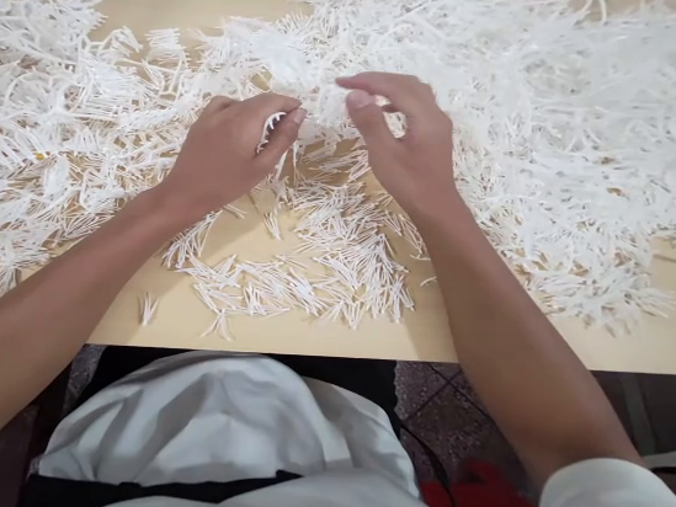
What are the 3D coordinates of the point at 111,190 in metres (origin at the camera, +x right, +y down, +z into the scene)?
(-0.183, -0.065, 0.283)

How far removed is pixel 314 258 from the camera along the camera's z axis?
1.118 ft

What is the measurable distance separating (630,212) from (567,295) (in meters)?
0.13

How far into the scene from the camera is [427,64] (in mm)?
387

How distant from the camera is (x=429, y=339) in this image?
370 mm

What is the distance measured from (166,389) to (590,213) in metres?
0.45

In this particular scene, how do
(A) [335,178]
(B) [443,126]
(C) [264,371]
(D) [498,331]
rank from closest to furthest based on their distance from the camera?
1. (B) [443,126]
2. (D) [498,331]
3. (A) [335,178]
4. (C) [264,371]

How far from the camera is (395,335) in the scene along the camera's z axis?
361 mm

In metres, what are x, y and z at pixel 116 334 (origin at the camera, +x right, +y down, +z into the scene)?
(-0.166, 0.083, 0.285)

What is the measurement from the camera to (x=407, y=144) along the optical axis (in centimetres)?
27.4

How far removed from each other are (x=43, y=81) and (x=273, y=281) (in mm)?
283

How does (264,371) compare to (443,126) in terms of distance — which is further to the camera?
(264,371)

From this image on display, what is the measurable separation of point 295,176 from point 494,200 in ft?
0.61

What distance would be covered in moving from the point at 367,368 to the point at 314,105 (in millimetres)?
396

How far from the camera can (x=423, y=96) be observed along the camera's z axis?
27.8 cm

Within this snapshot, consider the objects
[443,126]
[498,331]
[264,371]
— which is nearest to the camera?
[443,126]

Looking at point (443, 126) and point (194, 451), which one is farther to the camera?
point (194, 451)

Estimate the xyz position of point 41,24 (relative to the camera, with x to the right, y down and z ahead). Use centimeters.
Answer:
(-24.0, -24.7, 23.8)

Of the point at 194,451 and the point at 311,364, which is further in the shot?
the point at 311,364

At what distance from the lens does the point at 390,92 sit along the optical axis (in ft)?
0.87

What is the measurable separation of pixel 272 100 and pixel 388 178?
110 mm

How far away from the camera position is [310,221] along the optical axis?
34.1cm

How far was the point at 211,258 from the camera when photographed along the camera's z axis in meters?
0.31
